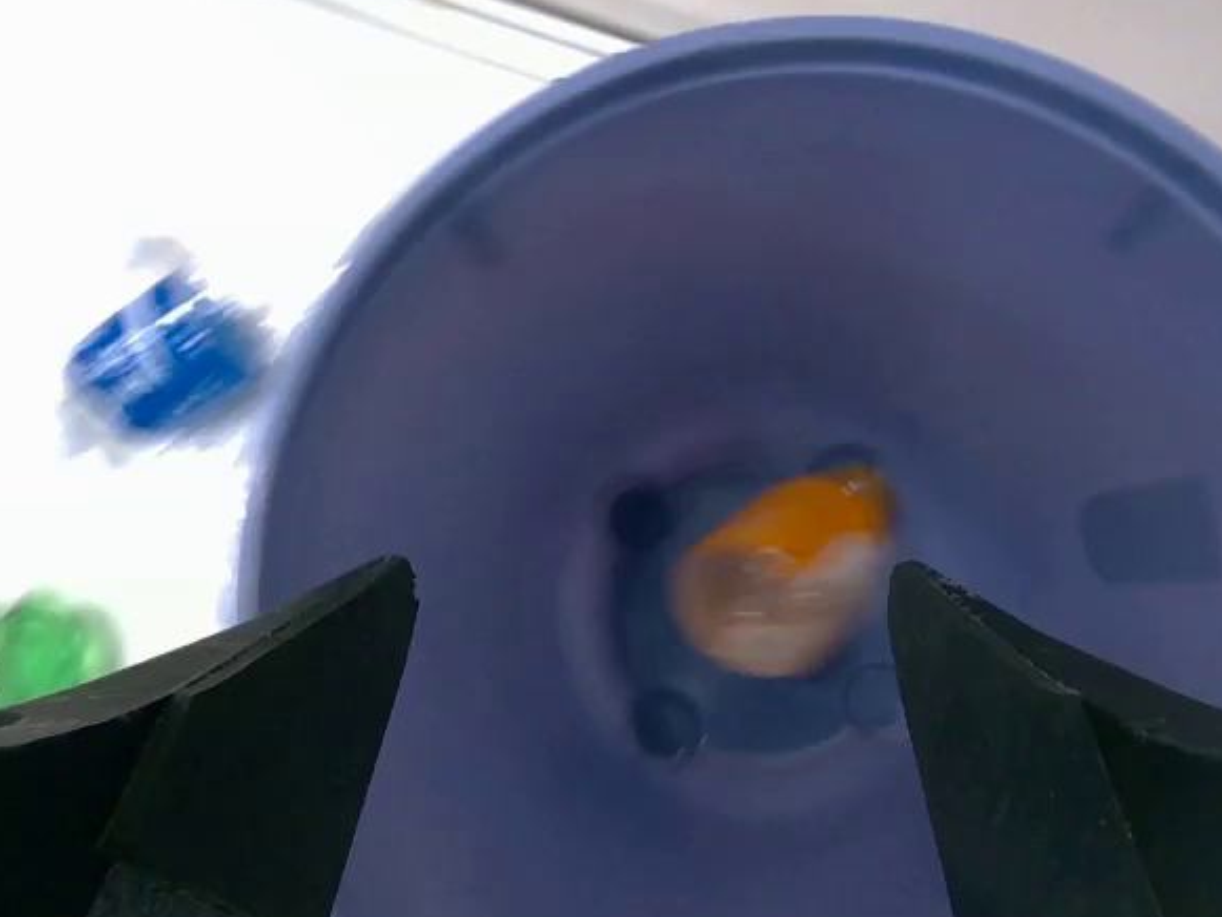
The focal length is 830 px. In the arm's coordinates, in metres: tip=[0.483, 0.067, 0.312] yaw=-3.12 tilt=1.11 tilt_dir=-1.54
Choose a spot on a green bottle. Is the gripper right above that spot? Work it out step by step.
Green bottle: pixel (51, 646)
Spot straight below the gripper: (686, 638)
Error right in the image ~ -0.311 m
Error up in the image ~ -0.007 m
Image right, in the arm's axes = (cos(yaw), sin(yaw)) = (cos(-3.12), sin(-3.12)) = (-1.000, -0.022)
Image up, in the arm's axes = (-sin(yaw), cos(yaw)) = (0.022, -1.000)
Move = error right * image right + error up * image up = -0.311 * (-1.000, -0.022) + (-0.007) * (0.022, -1.000) = (0.311, 0.014) m
Target = tip + move = (0.483, 0.067) + (0.311, 0.014) = (0.794, 0.081) m
Distance to move = sqrt(0.311**2 + 0.014**2) = 0.311 m
Lined up (within 0.02 m)? 0.311 >= 0.02, so no
